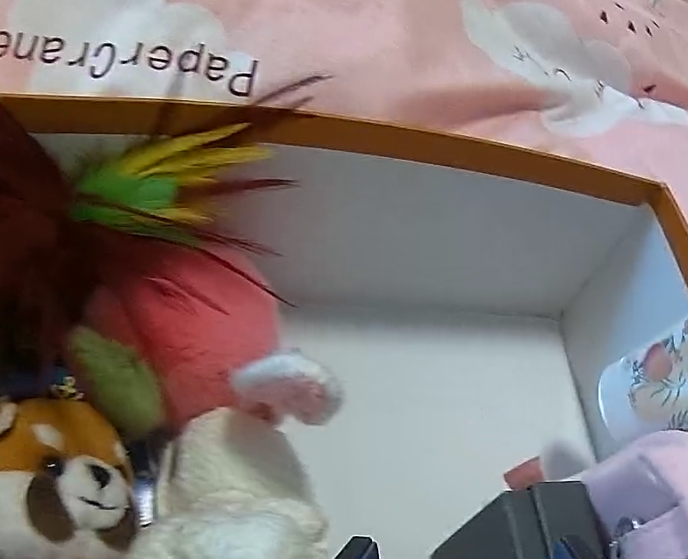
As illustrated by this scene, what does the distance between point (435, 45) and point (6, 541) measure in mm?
383

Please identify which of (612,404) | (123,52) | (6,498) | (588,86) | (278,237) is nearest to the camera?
(6,498)

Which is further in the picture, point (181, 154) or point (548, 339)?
point (548, 339)

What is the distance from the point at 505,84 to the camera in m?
0.443

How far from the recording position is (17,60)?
1.113 ft

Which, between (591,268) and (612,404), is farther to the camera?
(591,268)

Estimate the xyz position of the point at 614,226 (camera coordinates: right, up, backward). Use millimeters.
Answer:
(130, 29, -301)

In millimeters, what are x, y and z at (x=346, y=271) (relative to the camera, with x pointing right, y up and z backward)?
(1, 4, -309)

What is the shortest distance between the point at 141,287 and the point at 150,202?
0.030 m

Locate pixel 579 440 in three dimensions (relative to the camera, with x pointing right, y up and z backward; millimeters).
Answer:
(120, -81, -311)

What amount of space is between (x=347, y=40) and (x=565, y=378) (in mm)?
243

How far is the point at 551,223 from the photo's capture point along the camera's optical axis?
297mm

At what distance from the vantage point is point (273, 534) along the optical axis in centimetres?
16.9

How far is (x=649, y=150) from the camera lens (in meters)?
0.442

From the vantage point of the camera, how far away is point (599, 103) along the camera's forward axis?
506 millimetres

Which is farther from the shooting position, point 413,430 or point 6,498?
point 413,430

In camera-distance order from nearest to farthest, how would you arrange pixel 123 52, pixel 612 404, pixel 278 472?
pixel 278 472 < pixel 612 404 < pixel 123 52

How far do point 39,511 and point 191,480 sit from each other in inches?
2.21

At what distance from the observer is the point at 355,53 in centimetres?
39.1

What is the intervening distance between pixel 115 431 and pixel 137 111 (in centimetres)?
11.4

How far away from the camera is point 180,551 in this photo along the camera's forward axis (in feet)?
0.560

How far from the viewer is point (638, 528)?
180mm

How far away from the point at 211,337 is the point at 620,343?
196mm
